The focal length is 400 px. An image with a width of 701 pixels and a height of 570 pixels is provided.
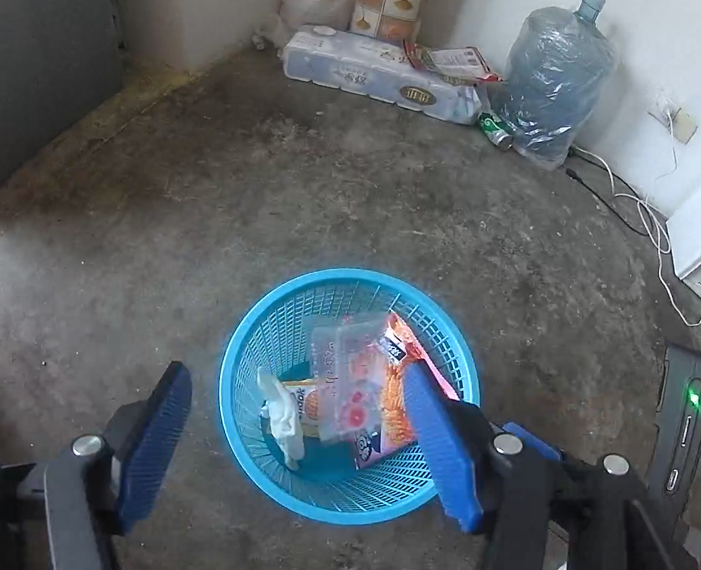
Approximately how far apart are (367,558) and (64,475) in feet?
1.773

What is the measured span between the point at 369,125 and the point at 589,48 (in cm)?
59.6

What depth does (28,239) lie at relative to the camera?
568 millimetres

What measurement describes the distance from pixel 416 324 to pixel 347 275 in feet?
0.321

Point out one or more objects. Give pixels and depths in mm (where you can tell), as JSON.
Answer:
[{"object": "blue mesh trash basket", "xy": [342, 472]}, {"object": "orange snack packet", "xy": [395, 388]}, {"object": "grey cabinet", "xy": [0, 71], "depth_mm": 450}, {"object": "water bottle", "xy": [556, 91]}, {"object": "white crumpled tissue", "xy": [281, 421], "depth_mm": 451}]

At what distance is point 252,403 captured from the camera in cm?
41.4

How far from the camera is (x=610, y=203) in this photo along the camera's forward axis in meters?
0.993

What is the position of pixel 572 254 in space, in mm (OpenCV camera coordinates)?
(530, -66, 839)

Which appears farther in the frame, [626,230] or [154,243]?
[626,230]

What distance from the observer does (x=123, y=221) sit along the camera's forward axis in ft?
2.076

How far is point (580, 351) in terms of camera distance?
713 mm

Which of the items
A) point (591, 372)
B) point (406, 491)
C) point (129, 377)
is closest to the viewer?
point (406, 491)

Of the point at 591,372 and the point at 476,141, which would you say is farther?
the point at 476,141

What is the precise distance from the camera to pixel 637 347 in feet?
2.489

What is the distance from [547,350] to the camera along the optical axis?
0.695 m

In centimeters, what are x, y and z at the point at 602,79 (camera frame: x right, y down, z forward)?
(65.7, -49.8, 75.4)

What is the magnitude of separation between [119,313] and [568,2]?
4.345 feet

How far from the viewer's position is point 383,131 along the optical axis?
2.925ft
